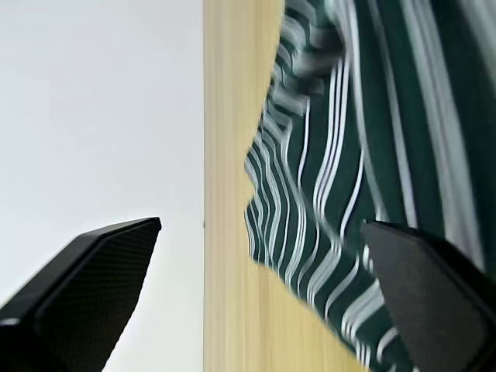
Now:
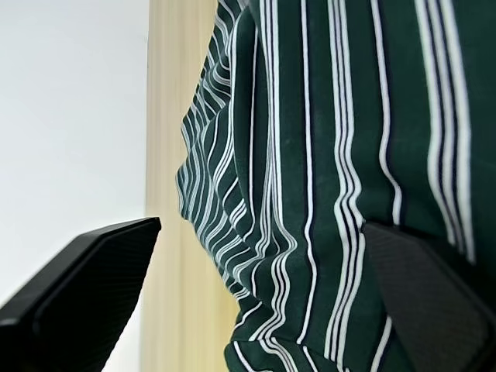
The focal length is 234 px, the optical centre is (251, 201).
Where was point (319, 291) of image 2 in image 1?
moved
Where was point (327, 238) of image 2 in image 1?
moved
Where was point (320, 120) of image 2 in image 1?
moved
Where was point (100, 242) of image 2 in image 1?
on the gripper
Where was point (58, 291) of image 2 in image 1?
on the gripper
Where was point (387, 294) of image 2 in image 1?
on the gripper
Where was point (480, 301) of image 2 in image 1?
on the gripper
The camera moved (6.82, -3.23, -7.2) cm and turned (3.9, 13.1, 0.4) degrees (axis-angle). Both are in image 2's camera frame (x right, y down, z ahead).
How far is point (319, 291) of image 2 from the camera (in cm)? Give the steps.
Match in image 1: it moved, so can't triangulate
Depth ≈ 10.0 cm
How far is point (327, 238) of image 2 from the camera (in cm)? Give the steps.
Match in image 1: it moved, so can't triangulate
Depth ≈ 9.6 cm
